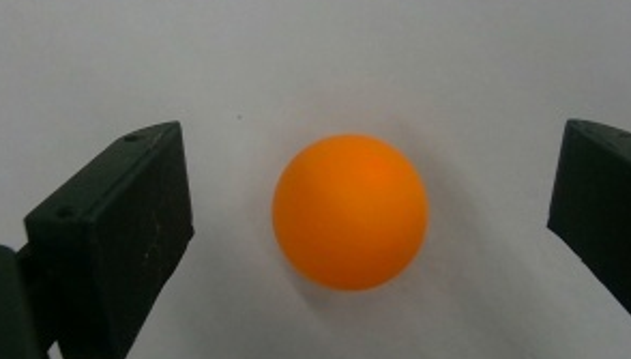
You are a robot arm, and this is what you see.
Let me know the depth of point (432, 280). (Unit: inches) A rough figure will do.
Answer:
6 in.
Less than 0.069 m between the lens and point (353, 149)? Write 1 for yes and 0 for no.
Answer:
0
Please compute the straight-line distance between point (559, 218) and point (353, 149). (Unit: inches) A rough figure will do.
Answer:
2 in.
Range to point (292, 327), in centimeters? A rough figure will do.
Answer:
14 cm.
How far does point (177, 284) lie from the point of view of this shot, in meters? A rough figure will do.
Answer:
0.14 m.
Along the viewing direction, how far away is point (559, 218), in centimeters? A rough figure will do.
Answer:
10 cm.
